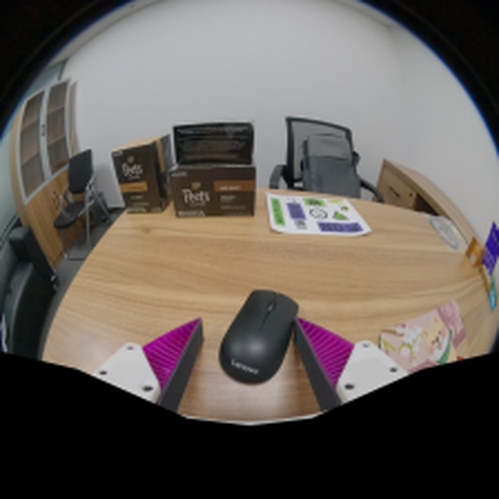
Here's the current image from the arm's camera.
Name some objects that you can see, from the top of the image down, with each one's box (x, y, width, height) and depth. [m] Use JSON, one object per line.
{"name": "black chair", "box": [270, 118, 113, 85], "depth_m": 0.882}
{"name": "gray backpack", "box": [301, 134, 60, 64], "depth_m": 0.883}
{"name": "brown coffee box", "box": [111, 136, 63, 78], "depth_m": 0.293}
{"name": "brown coffee box", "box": [169, 163, 87, 53], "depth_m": 0.315}
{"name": "white printed paper sheet", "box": [267, 194, 105, 42], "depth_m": 0.366}
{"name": "black computer mouse", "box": [218, 290, 81, 93], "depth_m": 0.147}

